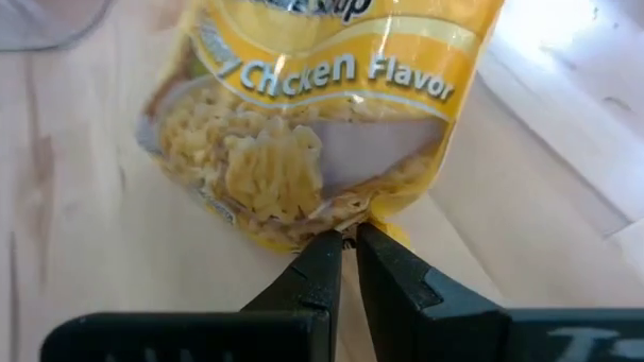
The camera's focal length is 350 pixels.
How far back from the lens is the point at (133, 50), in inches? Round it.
9 in.
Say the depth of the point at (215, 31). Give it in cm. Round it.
11 cm or so.
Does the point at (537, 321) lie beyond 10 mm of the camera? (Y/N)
Y.
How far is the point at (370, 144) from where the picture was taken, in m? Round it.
Around 0.09 m.
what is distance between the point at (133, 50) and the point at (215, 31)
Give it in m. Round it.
Around 0.14 m, point to point.
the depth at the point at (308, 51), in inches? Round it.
Close to 4 in.
